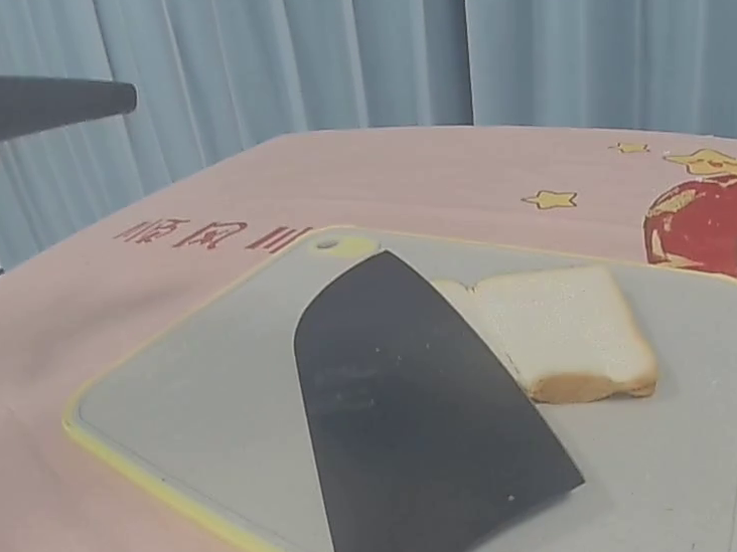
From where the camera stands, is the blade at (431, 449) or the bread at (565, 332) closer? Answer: blade
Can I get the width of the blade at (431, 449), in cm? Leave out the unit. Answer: 7.0
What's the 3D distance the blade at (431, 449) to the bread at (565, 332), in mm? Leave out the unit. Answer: 70
